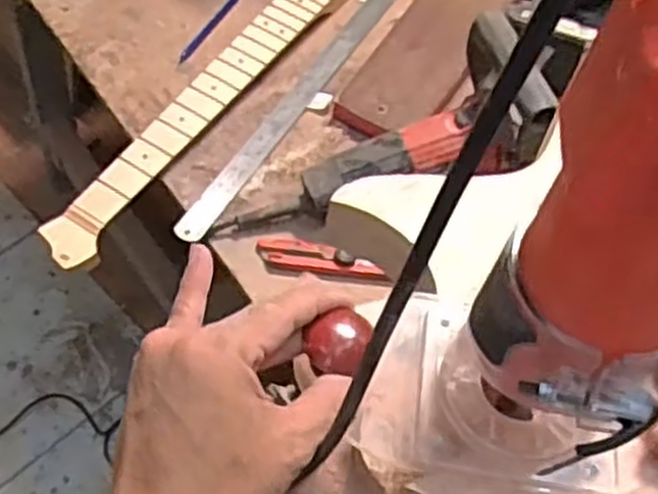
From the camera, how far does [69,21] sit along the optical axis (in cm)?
90.7

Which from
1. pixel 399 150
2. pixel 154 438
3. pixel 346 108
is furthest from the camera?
pixel 346 108

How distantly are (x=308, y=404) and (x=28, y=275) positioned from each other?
4.300 feet

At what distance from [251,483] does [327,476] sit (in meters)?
0.095

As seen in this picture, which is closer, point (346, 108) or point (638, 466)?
point (638, 466)

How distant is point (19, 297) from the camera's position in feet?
4.891

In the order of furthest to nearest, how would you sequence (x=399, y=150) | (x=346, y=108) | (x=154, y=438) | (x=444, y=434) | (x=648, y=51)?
(x=346, y=108), (x=399, y=150), (x=444, y=434), (x=154, y=438), (x=648, y=51)

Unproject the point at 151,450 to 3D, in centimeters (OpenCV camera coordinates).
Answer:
(-7.1, 8.2, 31.1)

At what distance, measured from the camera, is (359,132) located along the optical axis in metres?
0.875

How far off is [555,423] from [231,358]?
0.160 meters

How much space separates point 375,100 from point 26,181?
3.263 ft

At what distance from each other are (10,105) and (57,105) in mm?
350

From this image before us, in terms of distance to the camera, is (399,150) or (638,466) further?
(399,150)

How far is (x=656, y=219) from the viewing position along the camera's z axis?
0.219m

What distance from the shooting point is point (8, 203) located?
1577 mm

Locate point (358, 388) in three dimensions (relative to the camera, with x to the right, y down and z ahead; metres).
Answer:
(0.011, 0.053, 0.302)

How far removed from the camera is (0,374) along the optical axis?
4.485 ft

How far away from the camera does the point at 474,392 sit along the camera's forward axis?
1.229ft

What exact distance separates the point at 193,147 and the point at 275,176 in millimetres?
90

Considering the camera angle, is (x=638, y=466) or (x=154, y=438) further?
(x=638, y=466)

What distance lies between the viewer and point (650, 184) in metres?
0.213

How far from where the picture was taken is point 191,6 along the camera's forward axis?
0.950 m

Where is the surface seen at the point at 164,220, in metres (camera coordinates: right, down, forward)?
(-0.162, -0.025, 0.780)
